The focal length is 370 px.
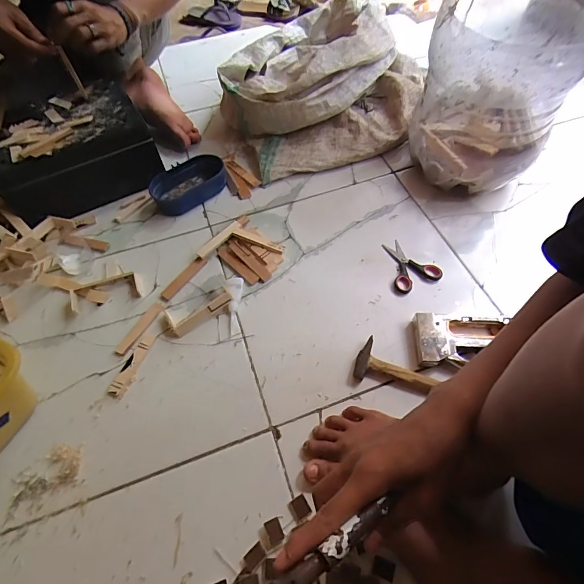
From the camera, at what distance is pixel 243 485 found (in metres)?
0.491

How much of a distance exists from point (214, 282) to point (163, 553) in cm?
38.1

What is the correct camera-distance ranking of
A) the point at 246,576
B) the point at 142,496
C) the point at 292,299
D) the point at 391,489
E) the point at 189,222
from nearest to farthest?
the point at 391,489, the point at 246,576, the point at 142,496, the point at 292,299, the point at 189,222

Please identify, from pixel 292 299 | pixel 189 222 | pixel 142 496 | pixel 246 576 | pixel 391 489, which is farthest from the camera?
pixel 189 222

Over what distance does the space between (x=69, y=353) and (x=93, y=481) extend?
206mm

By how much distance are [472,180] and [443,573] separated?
0.586 metres

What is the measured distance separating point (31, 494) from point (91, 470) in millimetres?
73

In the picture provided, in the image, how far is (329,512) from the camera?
0.282 m

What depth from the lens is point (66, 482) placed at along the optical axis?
1.647 ft

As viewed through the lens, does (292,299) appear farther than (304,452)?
Yes

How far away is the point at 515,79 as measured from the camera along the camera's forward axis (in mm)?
499

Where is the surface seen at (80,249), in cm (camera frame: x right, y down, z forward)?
(-39.0, -7.9, 70.4)

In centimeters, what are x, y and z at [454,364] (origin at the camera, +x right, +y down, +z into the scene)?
(23.5, 10.5, 54.0)

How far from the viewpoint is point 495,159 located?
63.2 cm

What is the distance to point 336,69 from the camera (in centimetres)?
73.0

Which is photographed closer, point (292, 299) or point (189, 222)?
point (292, 299)

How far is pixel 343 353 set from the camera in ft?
1.888

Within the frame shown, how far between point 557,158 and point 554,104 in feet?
1.241

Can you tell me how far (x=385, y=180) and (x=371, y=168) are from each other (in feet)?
0.153

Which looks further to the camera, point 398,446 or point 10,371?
point 10,371

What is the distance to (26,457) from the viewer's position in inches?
20.35

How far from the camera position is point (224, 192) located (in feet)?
2.503

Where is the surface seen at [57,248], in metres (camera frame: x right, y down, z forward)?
(-0.430, -0.081, 0.701)
